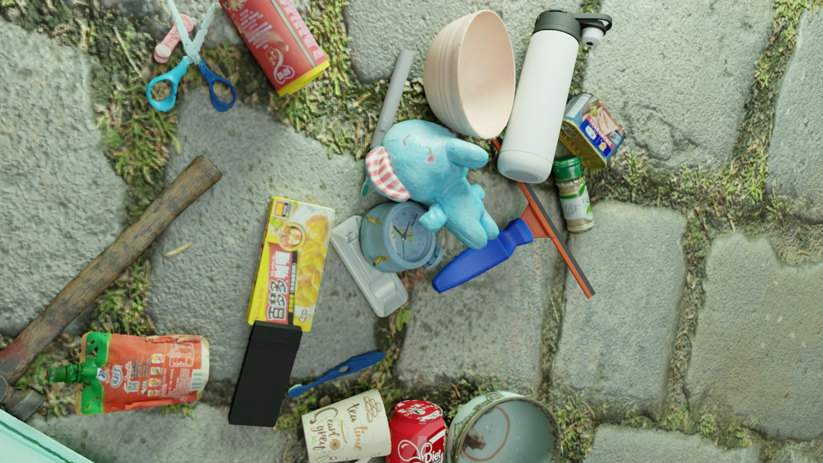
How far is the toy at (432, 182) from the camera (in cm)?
68.9
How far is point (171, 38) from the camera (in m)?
0.61
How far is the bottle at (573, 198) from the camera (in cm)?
83.5
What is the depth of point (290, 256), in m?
0.69
